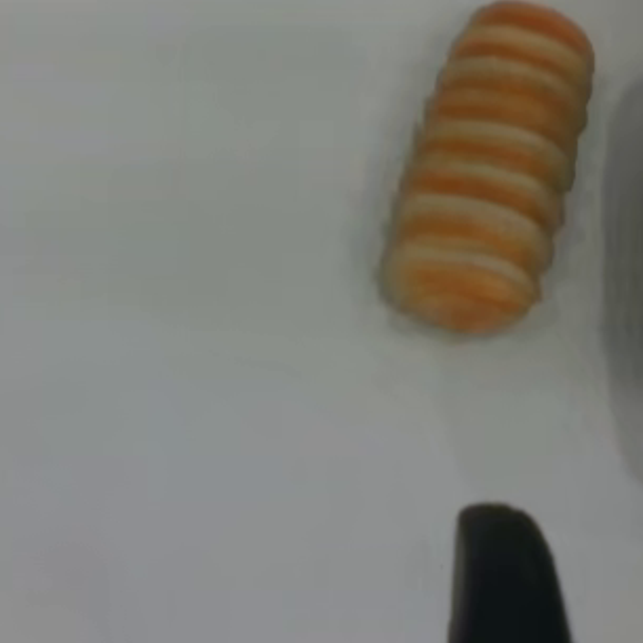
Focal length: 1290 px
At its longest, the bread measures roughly 143 mm.
